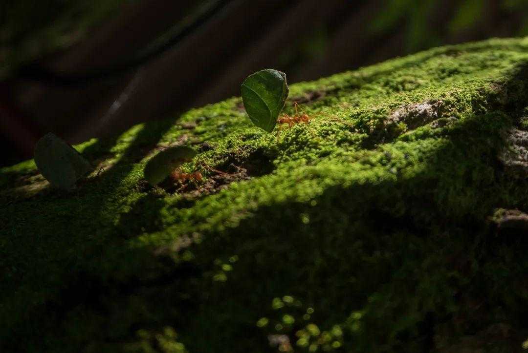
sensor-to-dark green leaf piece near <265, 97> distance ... 18.3 centimeters
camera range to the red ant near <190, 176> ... 18.3 centimeters
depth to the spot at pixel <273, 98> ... 18.2 centimeters
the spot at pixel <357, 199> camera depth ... 16.4 centimeters
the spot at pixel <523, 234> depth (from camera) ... 16.6 centimeters
